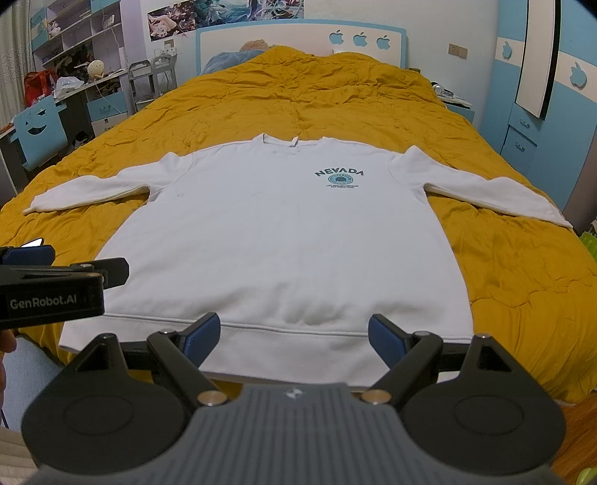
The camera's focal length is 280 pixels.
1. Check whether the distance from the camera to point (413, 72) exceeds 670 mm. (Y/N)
Y.
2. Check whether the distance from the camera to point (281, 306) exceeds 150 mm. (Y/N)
Y.
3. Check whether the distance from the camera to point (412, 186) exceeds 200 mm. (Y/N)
Y.
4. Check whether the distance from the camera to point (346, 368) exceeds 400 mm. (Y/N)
N.
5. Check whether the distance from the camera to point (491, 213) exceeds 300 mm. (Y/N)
Y.
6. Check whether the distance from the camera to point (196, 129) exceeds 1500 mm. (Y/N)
N.
